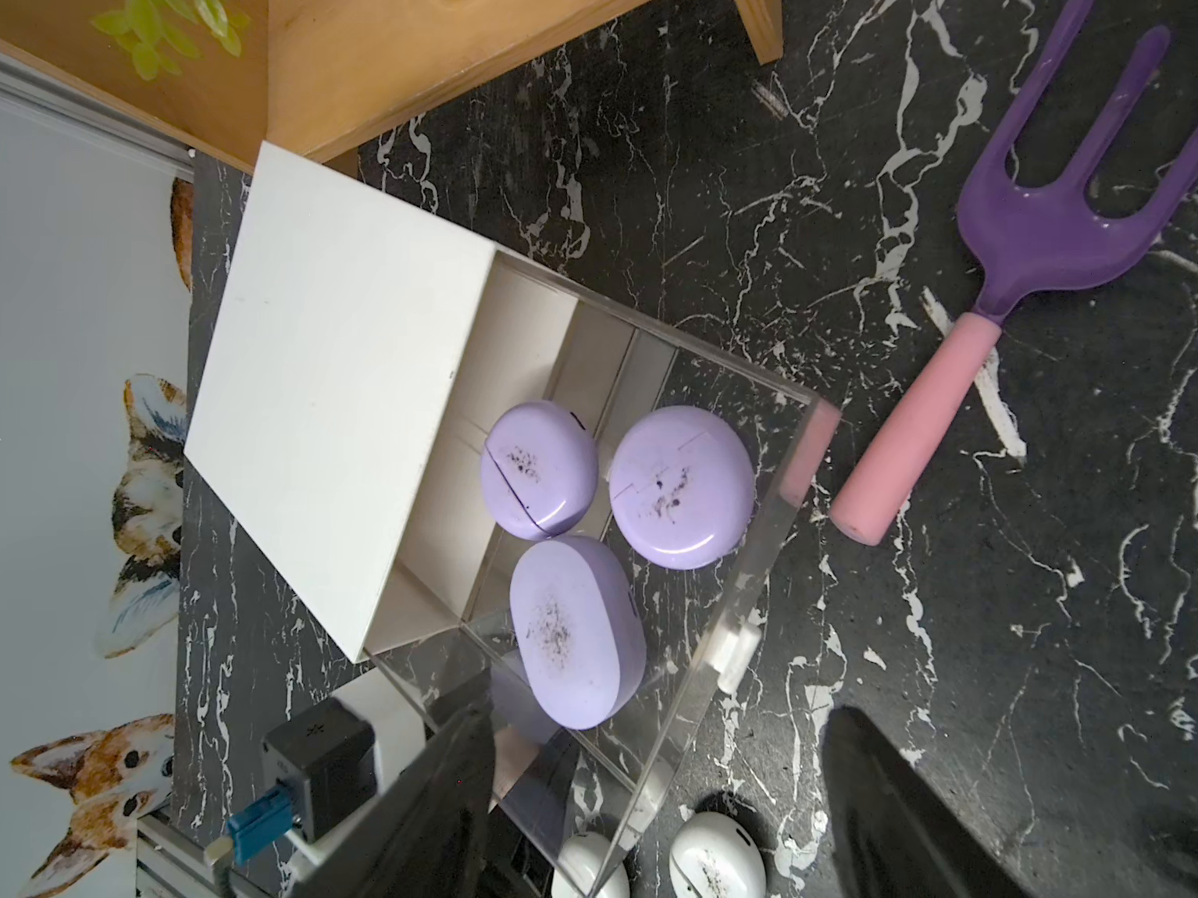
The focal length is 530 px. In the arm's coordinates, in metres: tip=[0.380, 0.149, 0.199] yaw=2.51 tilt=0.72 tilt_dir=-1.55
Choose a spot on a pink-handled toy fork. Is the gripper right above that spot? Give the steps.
Pink-handled toy fork: pixel (1038, 239)
Where the gripper would land: (837, 578)
Error right in the picture ≈ 0.085 m
Error up in the picture ≈ 0.138 m
Picture right, in the arm's axes = (cos(yaw), sin(yaw)) = (cos(2.51), sin(2.51)) = (-0.807, 0.590)
Picture up, in the arm's axes = (-sin(yaw), cos(yaw)) = (-0.590, -0.807)
Move = error right × picture right + error up × picture up = 0.085 × (-0.807, 0.590) + 0.138 × (-0.590, -0.807) = (-0.150, -0.061) m
New position = tip + move = (0.380, 0.149) + (-0.150, -0.061) = (0.230, 0.088) m
Length of the move = √((-0.150)² + (-0.061)²) = 0.162 m
Lined up (within 0.02 m)? 0.162 ≥ 0.02, so no
